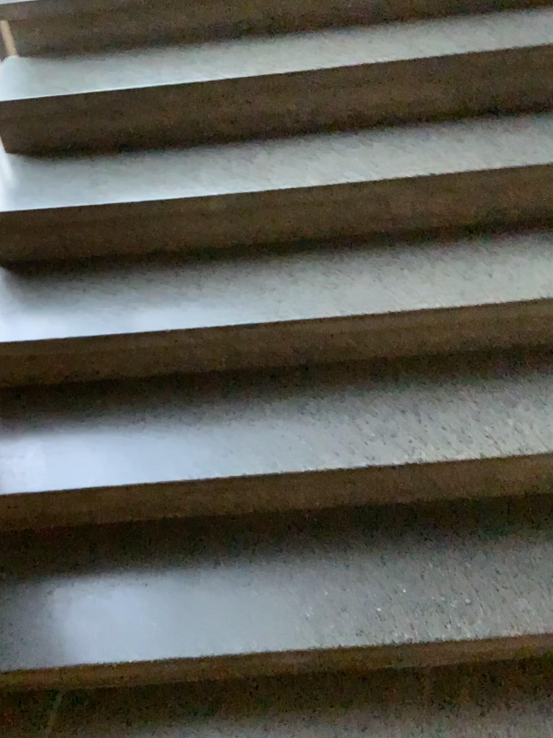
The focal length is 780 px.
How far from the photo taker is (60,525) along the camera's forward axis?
1.67 m

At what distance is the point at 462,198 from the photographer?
1858 mm

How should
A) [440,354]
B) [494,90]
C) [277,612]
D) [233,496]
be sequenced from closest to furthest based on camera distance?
[277,612]
[233,496]
[440,354]
[494,90]

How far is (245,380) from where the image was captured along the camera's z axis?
1799 millimetres

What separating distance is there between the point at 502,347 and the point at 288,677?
86cm

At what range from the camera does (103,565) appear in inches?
63.3

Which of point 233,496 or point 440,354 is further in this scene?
point 440,354

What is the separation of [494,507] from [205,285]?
2.66 feet

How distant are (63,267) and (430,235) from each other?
3.01ft

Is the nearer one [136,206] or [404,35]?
[136,206]

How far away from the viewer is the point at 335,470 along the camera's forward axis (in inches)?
62.2

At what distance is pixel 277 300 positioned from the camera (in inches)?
68.3

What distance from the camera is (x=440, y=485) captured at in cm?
163

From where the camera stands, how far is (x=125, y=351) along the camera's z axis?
1782mm

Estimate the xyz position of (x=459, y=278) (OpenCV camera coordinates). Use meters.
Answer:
(0.40, -0.20, 1.73)

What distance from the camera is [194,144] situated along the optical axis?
208 centimetres

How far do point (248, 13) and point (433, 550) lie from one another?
154 cm

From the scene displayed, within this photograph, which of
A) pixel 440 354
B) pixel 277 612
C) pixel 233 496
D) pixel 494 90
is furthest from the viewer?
pixel 494 90

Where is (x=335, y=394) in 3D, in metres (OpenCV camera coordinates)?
(0.13, 0.06, 1.72)

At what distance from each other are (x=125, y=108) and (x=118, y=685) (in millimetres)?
1403

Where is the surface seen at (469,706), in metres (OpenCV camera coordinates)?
(0.36, 0.62, 1.44)

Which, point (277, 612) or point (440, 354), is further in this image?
point (440, 354)

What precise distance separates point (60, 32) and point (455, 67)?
1.12 meters
